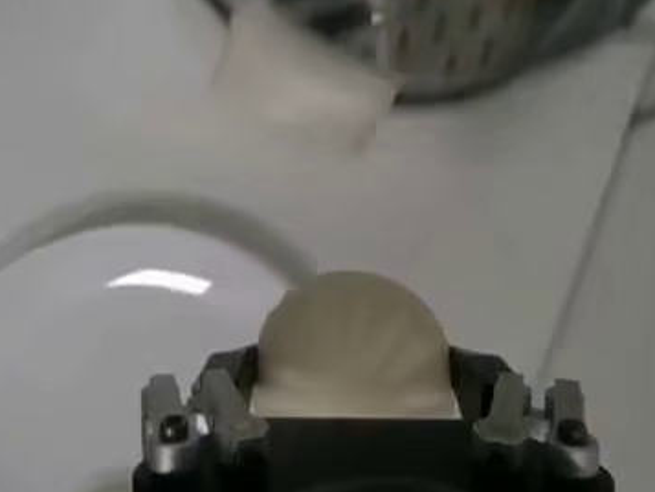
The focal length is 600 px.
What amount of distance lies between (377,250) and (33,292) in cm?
26.5

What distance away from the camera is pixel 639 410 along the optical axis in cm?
53.4

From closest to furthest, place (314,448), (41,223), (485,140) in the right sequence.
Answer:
(314,448) → (41,223) → (485,140)

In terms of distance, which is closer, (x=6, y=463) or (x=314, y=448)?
(x=314, y=448)

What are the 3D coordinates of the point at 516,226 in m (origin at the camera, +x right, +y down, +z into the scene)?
(0.167, -0.017, 0.531)

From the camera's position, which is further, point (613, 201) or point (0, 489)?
point (613, 201)

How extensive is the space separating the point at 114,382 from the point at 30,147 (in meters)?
0.185

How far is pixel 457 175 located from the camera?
51.4cm

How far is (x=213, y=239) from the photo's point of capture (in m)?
0.471

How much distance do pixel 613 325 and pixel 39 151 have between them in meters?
0.494

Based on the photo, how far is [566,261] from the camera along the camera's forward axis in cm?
54.5

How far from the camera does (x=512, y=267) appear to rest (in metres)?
0.534

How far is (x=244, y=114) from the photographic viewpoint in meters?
0.467

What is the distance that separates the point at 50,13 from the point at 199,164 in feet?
0.500

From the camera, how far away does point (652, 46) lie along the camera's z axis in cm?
54.8

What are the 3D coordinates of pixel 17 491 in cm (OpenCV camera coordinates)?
(-23.0, 18.1, 44.9)

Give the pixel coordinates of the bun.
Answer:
(345, 344)

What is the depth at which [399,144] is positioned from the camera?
500 millimetres
